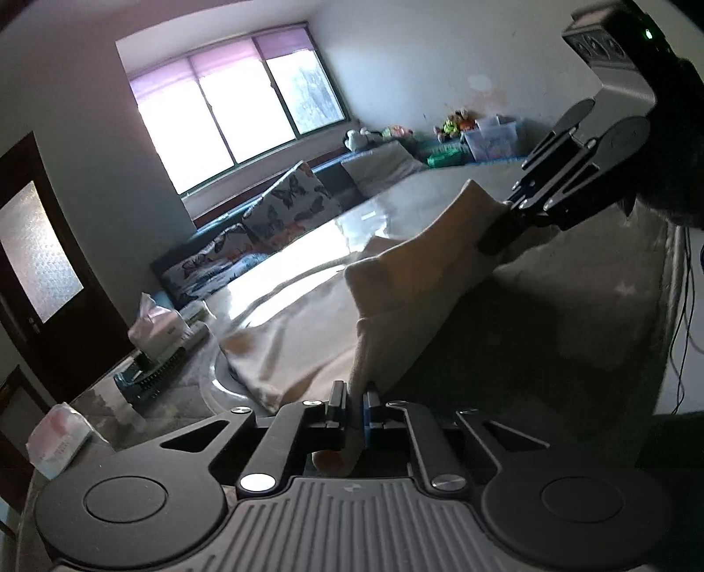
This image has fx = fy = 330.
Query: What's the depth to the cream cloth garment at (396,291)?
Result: Around 17.7 centimetres.
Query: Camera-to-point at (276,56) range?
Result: Around 255.8 centimetres.
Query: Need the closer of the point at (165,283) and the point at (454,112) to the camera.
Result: The point at (165,283).
